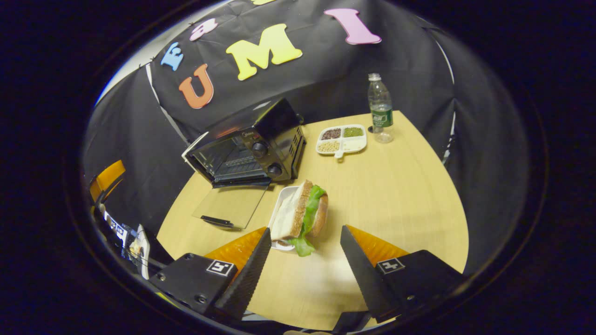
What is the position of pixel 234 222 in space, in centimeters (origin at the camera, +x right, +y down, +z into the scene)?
(-18.2, 16.1, 36.4)

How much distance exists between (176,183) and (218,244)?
33.58 inches

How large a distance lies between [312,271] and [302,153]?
403 millimetres

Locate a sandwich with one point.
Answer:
(303,214)

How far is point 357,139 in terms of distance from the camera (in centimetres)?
42.5

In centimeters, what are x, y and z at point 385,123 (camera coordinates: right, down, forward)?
(23.7, -15.0, 35.1)

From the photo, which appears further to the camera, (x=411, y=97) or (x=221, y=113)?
(x=221, y=113)

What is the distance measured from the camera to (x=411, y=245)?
18.1cm

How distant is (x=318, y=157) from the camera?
1.540ft

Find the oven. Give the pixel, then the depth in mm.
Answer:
(252, 144), 305 mm

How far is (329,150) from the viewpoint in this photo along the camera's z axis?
17.18 inches

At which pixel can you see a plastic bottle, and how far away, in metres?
[381, 109], 0.329 metres

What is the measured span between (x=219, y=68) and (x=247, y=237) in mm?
915

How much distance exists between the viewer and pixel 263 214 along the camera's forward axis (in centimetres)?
35.7

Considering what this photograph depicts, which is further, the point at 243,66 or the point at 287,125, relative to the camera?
the point at 243,66

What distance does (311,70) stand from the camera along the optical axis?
52.0 cm

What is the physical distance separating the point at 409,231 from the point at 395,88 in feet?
2.157

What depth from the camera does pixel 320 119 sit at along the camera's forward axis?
2.285 feet

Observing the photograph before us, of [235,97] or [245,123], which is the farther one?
[235,97]

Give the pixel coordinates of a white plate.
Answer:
(286, 190)

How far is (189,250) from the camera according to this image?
13.05 inches
